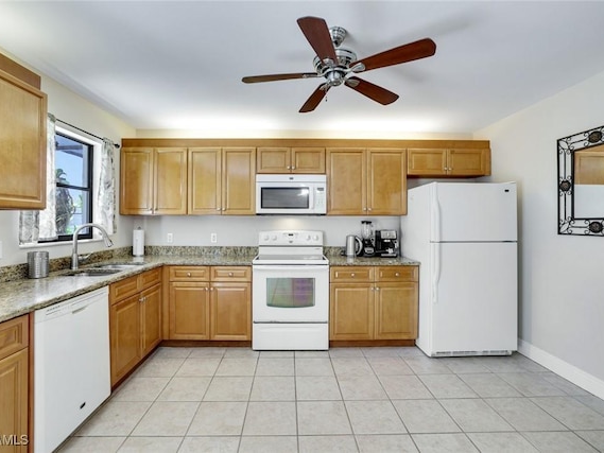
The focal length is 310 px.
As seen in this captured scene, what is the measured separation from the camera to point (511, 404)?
2263 millimetres

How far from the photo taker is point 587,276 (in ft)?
8.14

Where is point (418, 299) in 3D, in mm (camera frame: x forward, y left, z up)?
(3254, -1223, -770)

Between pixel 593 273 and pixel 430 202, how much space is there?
51.6 inches

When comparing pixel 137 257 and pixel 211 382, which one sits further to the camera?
pixel 137 257

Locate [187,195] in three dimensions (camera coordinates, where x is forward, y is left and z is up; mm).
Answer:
(3485, 1317, 353)

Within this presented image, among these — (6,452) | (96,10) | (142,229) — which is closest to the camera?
(6,452)

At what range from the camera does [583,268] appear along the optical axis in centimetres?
251

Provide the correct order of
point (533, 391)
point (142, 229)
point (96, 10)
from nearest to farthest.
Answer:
point (96, 10) < point (533, 391) < point (142, 229)

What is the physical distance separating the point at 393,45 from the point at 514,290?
98.1 inches

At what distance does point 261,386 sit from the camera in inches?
96.7

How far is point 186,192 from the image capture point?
349 centimetres

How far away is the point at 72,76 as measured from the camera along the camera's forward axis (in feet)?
7.87

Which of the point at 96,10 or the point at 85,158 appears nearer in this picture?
the point at 96,10

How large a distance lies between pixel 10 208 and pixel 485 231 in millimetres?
3616

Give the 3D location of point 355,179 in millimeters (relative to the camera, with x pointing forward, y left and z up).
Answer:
(3533, -604, 535)

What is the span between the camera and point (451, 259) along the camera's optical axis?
2960 millimetres

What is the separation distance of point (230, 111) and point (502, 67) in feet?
7.76

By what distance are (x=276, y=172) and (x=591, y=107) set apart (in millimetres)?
2779

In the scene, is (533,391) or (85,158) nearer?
(533,391)

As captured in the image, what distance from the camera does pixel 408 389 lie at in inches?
96.3

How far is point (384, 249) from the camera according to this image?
3.63m

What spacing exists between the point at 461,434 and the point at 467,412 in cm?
28
